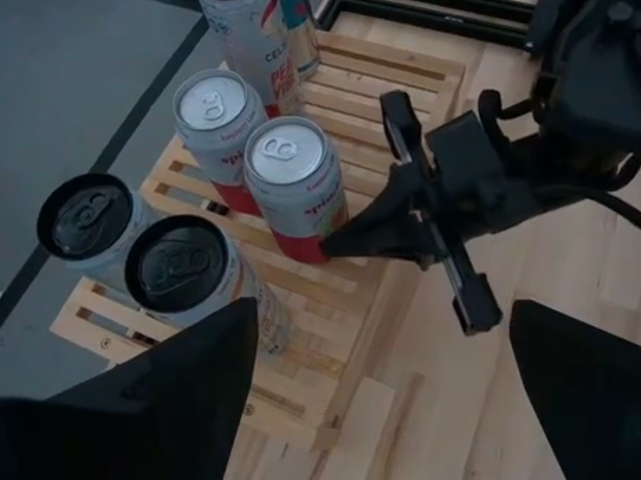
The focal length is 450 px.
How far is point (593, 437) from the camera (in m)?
0.079
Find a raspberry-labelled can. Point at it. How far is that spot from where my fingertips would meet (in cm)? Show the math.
Where the fingertips would meet: pixel (395, 325), depth ~ 11.0 cm
Raspberry-labelled can: pixel (217, 103), depth ~ 31.5 cm
Forward = object depth - fingertip depth = 31.5 - 11.0 = 20.5 cm
Right of the fingertips ~ -10.6 cm
Down from the fingertips ~ -12.0 cm
Total distance = sqrt(forward**2 + right**2 + down**2) = sqrt(20.5**2 + (-10.6)**2 + (-12.0)**2) = 26.0 cm
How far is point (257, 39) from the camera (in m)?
0.339
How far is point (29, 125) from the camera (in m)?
1.827
